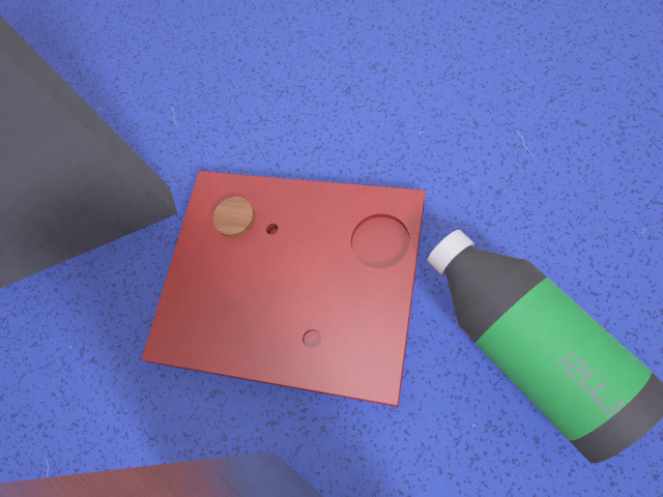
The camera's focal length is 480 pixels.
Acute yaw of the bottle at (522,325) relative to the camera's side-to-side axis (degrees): 51
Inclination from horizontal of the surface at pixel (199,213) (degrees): 0
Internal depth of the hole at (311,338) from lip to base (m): 0.004
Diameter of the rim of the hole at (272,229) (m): 0.009
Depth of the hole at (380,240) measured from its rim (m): 0.006
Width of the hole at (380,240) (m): 0.043
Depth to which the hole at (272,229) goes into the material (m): 0.010
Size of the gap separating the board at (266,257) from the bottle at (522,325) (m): 0.012
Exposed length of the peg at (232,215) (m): 0.007
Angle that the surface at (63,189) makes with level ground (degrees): 90
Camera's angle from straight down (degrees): 23
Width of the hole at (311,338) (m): 0.013
